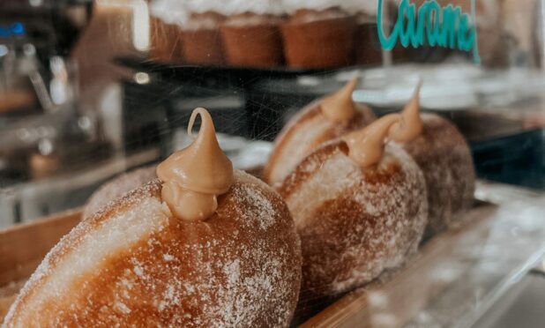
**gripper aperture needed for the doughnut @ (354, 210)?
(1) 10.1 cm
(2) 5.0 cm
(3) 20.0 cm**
(1)

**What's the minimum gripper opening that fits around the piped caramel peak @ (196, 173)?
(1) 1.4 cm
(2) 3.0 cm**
(2)

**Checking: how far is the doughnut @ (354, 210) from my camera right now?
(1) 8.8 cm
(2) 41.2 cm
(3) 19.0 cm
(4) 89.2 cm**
(2)

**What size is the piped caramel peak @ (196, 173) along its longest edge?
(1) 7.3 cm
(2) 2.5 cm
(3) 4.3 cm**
(3)

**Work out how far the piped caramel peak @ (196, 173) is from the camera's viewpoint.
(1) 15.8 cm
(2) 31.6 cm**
(2)

